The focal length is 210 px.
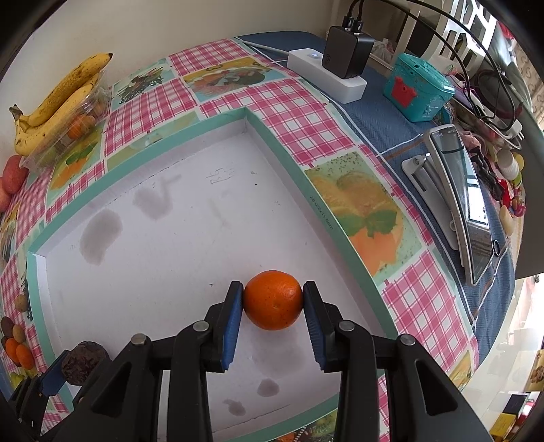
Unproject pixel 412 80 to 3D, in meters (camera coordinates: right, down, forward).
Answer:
(0.185, -0.200, 0.168)

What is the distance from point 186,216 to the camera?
155 mm

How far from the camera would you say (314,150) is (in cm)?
18.4

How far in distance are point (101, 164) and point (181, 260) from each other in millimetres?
160

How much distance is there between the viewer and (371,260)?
0.499ft

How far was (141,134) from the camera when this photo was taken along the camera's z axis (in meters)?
0.178

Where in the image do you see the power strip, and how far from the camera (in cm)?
[326, 73], 19.7 cm

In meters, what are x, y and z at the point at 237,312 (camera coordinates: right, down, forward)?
(-0.017, 0.039, 0.098)

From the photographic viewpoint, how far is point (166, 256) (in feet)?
0.474

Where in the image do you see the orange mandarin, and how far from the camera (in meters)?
(272, 299), 0.107 meters

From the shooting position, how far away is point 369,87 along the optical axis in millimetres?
237

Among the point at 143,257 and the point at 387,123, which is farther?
the point at 387,123

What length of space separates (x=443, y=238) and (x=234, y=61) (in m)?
0.371

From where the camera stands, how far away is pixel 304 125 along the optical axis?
0.191 meters

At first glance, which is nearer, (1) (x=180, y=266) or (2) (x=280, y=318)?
(2) (x=280, y=318)

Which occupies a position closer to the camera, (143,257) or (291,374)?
(291,374)

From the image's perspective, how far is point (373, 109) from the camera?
0.699 ft

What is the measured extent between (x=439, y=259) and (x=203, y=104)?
11.56 inches

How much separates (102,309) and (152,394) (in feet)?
0.433
